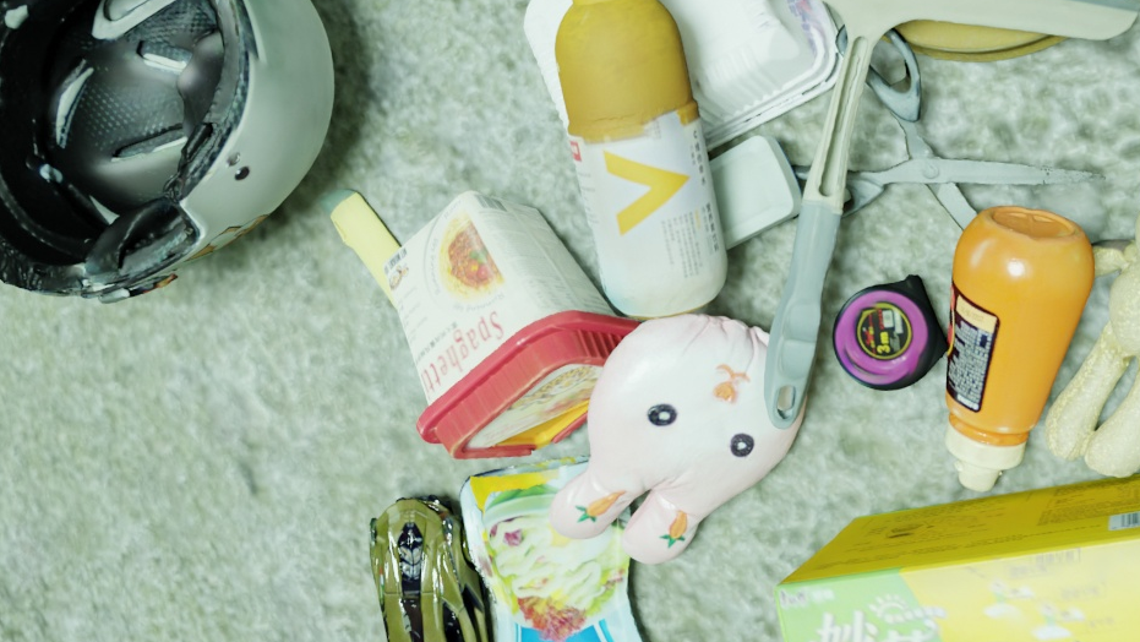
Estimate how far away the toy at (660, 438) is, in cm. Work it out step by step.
Endpoints: (729, 318), (640, 562)
Real size ≈ 14.3 cm
Size in the image = √((729 − 640)² + (562 − 318)²) = 260 px
Focal length ≈ 1120 px
Distance = focal length × real size / size in the image = 1120 × 14.3 / 260 = 61.6 cm
